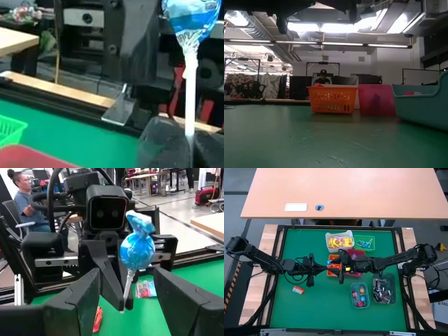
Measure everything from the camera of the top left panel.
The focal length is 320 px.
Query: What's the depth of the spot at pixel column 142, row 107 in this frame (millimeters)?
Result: Approximately 645 millimeters.
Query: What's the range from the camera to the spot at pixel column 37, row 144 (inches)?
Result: Approximately 22.0 inches.
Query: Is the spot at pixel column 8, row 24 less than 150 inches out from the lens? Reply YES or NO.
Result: YES.
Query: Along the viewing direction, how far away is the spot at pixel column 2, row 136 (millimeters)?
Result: Approximately 509 millimeters.
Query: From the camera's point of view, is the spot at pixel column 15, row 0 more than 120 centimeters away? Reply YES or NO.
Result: YES.
